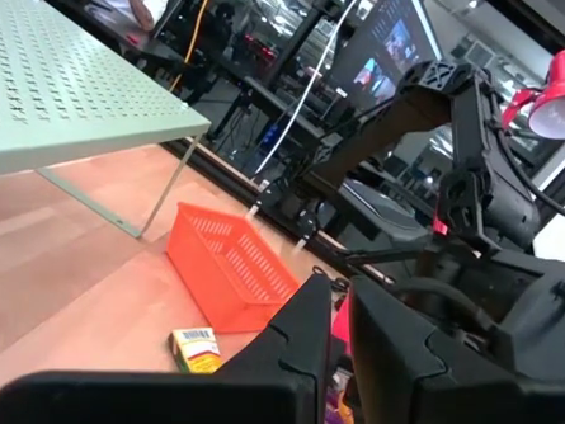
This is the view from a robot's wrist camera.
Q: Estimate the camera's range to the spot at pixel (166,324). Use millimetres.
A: 408
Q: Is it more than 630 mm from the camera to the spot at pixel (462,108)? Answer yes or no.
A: No.
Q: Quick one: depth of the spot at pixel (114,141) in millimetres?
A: 248
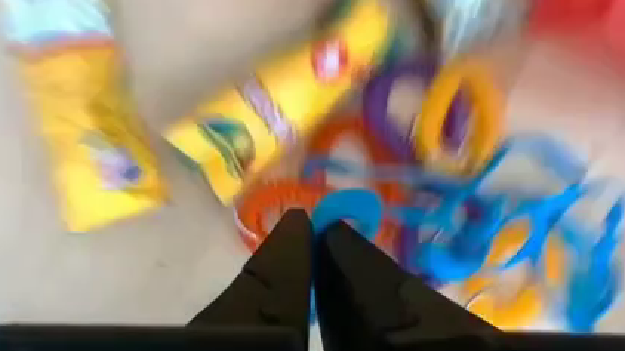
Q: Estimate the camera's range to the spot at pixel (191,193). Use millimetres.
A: 205
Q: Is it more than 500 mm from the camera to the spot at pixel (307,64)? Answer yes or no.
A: No.
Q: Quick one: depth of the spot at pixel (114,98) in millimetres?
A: 175
